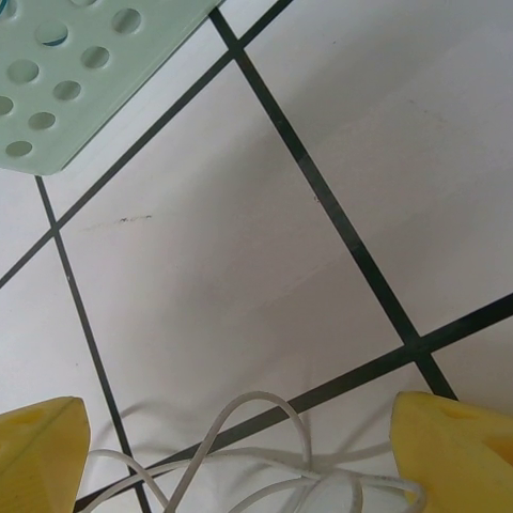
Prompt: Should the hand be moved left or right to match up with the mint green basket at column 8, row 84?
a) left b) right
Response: a

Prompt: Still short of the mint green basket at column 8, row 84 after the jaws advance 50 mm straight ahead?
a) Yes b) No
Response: a

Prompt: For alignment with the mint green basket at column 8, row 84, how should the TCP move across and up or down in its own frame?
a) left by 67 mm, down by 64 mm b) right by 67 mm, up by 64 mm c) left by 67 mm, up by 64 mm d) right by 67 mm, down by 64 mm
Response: c

